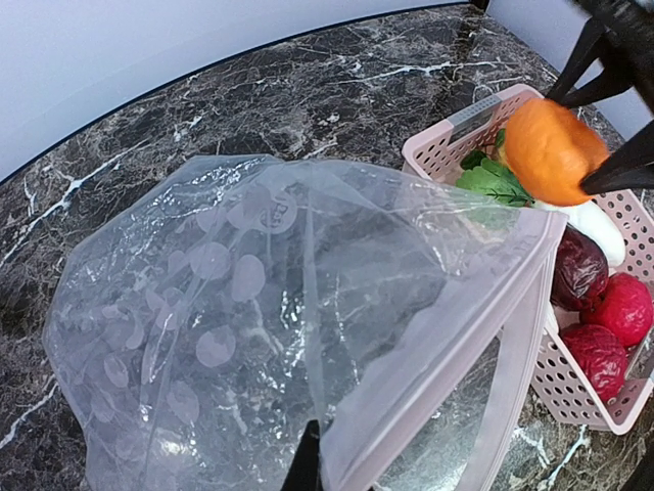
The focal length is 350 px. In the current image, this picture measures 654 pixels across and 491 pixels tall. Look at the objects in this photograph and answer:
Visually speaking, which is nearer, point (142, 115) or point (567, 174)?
point (567, 174)

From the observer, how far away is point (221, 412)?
0.236m

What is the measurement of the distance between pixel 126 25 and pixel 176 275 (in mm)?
308

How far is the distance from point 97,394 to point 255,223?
20.9cm

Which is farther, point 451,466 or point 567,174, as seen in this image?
point 451,466

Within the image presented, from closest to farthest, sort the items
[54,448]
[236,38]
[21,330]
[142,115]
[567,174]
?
[567,174] < [54,448] < [21,330] < [142,115] < [236,38]

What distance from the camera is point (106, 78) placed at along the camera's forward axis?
0.357m

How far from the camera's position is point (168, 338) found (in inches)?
10.34

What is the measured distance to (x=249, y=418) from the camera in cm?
23.5

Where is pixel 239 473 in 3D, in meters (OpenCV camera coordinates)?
(-0.058, 0.168, 0.219)

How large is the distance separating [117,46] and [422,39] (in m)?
0.434

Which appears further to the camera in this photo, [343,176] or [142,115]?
[142,115]

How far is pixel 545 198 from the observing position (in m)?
0.197

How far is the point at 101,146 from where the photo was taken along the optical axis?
0.355 metres

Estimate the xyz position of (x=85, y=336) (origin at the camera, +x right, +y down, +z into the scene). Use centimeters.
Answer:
(-21.2, 8.1, 26.4)

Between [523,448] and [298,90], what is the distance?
1.477 feet

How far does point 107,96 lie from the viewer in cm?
37.7

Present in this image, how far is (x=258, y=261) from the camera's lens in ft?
0.930

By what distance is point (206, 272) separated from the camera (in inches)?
11.27

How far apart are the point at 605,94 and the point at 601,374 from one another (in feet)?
0.704

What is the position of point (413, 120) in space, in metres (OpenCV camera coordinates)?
(0.111, -0.148, 0.382)

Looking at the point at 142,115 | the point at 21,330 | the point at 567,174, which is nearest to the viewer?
the point at 567,174

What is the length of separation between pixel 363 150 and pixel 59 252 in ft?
1.121
